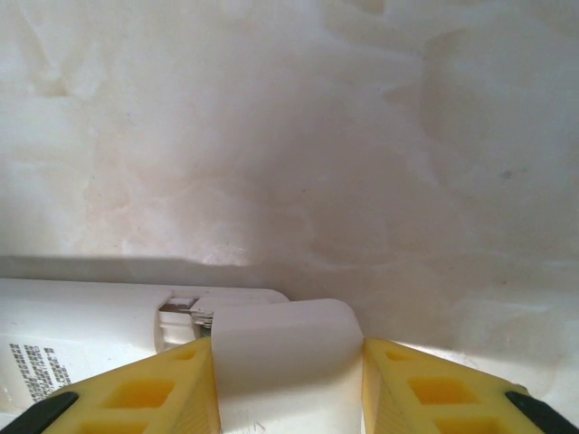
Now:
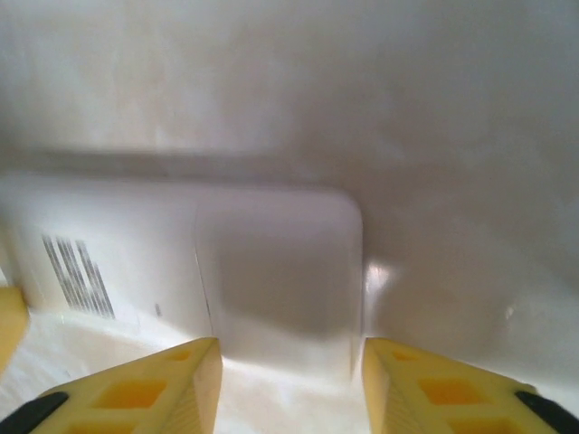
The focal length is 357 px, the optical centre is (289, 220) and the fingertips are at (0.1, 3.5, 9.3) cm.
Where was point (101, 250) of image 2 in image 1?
[69, 351]
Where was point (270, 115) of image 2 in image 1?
[221, 233]
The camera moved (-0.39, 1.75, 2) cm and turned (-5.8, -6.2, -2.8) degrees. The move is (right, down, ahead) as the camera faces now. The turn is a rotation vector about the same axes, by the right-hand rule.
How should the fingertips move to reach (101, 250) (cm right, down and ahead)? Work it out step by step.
Same point in image 1: (69, 351)
Lens distortion: small
Without the rotation = (69, 351) rotated by (5.8, 6.2, 2.8) degrees = (120, 296)
Shift in y = 296 - 250 = 46 px
Pixels from centre = 296 - 220 = 76 px
Depth = (focal length · move down - pixels from centre · move ahead) / shift = (357 · 1.75 - 76 · 2) / 46 = (624.75 - 152) / 46 = 472.75 / 46 = 10.3 cm
Right of the camera = (x - centre x) · depth / focal length = (101 - 289) · 10.3 / 357 = -5.4 cm
Down from the camera = (y - centre y) · depth / focal length = (250 - 220) · 10.3 / 357 = 0.9 cm
Offset = (right, down, depth) - fingertips = (-5.4, 0.9, 10.3) - (0.1, 3.5, 9.3) = (-5.5, -2.6, 1.0) cm
If I closed now, would that point be between the fingertips? no
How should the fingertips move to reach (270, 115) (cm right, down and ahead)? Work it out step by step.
Same point in image 1: (221, 233)
Lens distortion: small
Without the rotation = (221, 233) rotated by (5.8, 6.2, 2.8) degrees = (261, 195)
Shift in y = 195 - 115 = 80 px
Pixels from centre = 195 - 220 = -25 px
Depth = (focal length · move down - pixels from centre · move ahead) / shift = (357 · 1.75 - (-25) · 2) / 80 = (624.75 - (-50)) / 80 = 674.75 / 80 = 8.4 cm
Right of the camera = (x - centre x) · depth / focal length = (270 - 289) · 8.4 / 357 = -0.4 cm
Down from the camera = (y - centre y) · depth / focal length = (115 - 220) · 8.4 / 357 = -2.5 cm
Offset = (right, down, depth) - fingertips = (-0.4, -2.5, 8.4) - (0.1, 3.5, 9.3) = (-0.5, -6.0, -0.9) cm
If I closed now, would that point be between the fingertips? no
